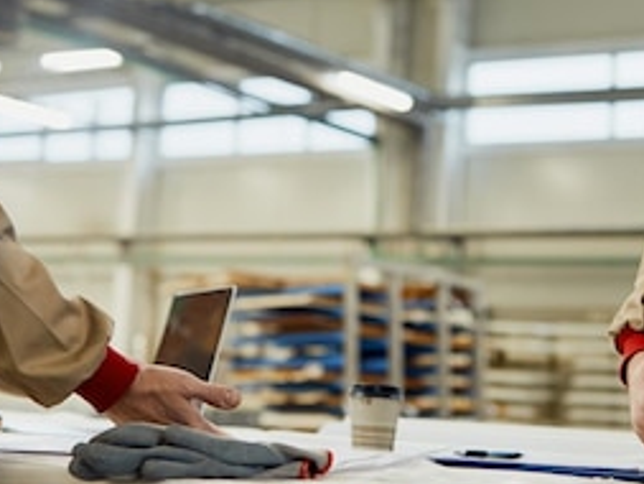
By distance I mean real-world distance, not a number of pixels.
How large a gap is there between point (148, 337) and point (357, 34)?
452 centimetres

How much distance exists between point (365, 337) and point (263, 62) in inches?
170

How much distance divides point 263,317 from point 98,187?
9.12 metres

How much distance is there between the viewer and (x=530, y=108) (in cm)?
1579

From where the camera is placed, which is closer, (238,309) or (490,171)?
(238,309)

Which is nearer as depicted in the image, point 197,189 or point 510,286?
point 510,286

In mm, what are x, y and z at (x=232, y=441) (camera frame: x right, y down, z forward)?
(-126, 282, 1944)

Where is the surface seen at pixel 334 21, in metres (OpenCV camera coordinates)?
(0.16, -2.77, 16.96)

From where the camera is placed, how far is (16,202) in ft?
65.9

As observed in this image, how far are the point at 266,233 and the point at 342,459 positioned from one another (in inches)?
548

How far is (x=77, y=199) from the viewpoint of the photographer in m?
19.2

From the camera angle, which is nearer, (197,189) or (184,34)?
(184,34)

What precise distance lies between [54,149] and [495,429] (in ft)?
55.0

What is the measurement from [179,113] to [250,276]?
8.03 metres

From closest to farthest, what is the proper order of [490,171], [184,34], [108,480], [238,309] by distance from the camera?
[108,480]
[238,309]
[184,34]
[490,171]

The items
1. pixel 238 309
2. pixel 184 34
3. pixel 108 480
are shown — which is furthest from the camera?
pixel 184 34

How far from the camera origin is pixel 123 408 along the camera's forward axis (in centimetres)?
209

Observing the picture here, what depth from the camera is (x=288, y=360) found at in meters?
10.3

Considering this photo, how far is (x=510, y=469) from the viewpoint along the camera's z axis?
2343 mm

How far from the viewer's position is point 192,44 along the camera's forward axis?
13.4 m

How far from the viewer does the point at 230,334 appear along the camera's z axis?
10925mm

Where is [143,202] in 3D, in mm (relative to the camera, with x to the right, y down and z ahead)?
(-2410, -539, 18416)

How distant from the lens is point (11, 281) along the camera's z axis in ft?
6.19
